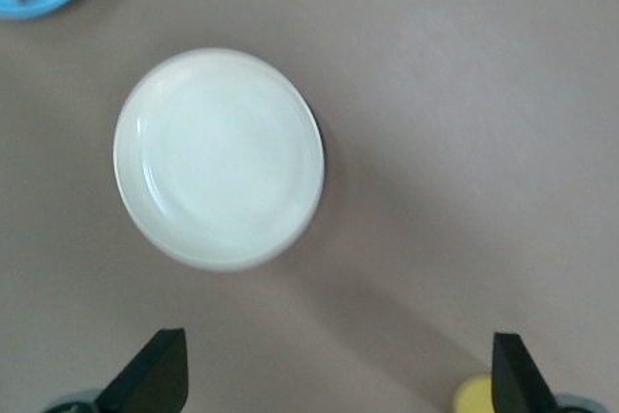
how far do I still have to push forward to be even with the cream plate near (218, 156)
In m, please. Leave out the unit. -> 0.338
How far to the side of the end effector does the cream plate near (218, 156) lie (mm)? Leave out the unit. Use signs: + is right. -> -139
